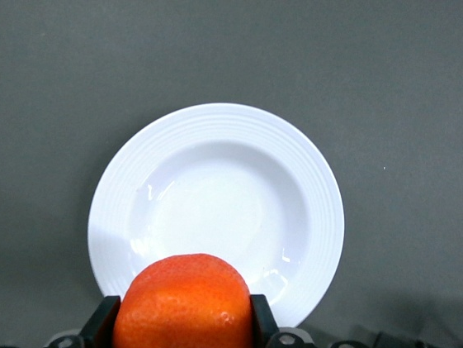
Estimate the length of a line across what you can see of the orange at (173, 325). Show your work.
Real size ≈ 5.6 cm
Edges: (115, 325), (251, 325)
Size in pixels = 251 - 115 = 136 px
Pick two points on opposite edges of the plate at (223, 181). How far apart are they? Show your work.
Real size ≈ 21.6 cm
Edges: (97, 186), (343, 229)
Size in pixels = √((343 - 97)² + (229 - 186)²) = 250 px
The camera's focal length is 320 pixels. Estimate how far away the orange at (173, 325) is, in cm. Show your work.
Distance = focal length · real size / size in pixels = 320 · 5.6 / 136 = 13.2 cm
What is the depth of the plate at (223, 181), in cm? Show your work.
Distance = focal length · real size / size in pixels = 320 · 21.6 / 250 = 27.6 cm
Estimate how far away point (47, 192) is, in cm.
28.1
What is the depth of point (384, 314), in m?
0.34
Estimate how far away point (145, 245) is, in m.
0.28
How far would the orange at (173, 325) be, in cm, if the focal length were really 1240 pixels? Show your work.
Distance = focal length · real size / size in pixels = 1240 · 5.6 / 136 = 51.1 cm
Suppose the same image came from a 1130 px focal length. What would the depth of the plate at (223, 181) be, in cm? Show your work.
Distance = focal length · real size / size in pixels = 1130 · 21.6 / 250 = 97.6 cm
